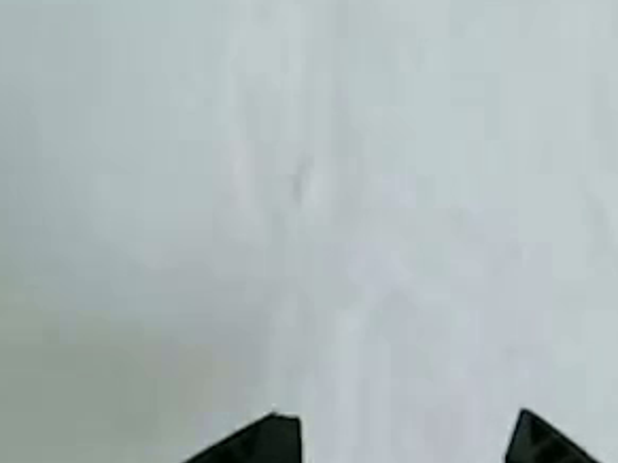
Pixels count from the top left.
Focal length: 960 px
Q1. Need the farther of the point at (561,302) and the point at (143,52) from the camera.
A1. the point at (143,52)

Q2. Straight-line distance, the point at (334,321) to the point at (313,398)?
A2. 20 millimeters

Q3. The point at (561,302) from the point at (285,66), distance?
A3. 97 millimeters

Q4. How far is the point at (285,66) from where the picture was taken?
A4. 262 millimeters

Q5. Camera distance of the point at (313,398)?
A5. 233 millimeters

